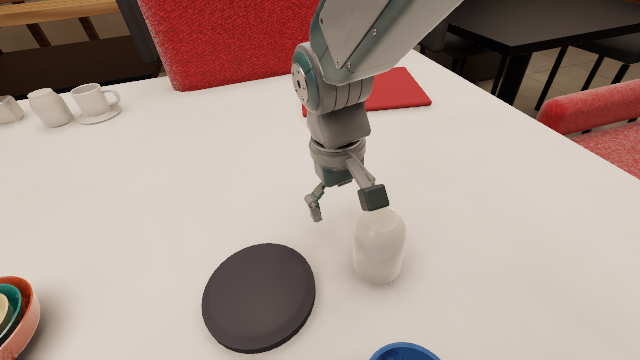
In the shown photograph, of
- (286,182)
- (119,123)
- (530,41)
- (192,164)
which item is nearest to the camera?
(286,182)

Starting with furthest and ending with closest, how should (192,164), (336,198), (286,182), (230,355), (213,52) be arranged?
(213,52) > (192,164) > (286,182) > (336,198) > (230,355)

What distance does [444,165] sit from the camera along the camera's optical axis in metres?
0.56

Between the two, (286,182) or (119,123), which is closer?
(286,182)

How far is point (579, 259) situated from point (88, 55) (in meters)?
1.85

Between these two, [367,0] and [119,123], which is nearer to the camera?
[367,0]

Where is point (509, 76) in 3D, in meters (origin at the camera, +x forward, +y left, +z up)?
(1.607, -1.019, 0.556)

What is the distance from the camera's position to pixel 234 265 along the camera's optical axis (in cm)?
40.1

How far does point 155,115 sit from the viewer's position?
802mm

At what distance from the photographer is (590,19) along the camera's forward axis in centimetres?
127.3

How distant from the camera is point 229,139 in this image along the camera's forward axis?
68.5cm

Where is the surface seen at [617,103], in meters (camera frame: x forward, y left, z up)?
(0.929, -0.924, 0.238)

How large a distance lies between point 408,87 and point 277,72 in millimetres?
410

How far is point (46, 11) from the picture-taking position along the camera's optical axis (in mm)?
1360

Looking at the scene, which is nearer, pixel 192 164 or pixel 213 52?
pixel 192 164

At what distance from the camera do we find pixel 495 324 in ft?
1.12

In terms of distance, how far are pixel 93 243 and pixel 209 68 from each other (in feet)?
1.94

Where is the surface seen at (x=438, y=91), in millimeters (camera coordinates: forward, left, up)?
(795, -315, 235)

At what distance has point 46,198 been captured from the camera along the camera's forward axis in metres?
0.57

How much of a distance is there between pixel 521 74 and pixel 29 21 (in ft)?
7.90

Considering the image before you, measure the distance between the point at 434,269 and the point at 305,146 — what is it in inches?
14.15

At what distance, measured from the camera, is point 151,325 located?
36.9 cm

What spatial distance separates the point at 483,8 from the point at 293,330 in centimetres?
181.2
